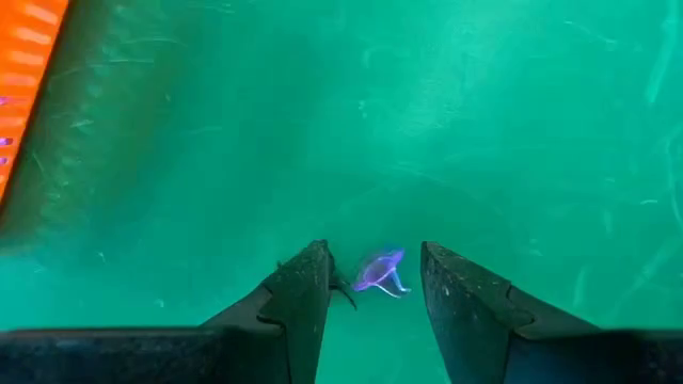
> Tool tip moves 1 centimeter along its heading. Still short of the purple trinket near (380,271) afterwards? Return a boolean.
true
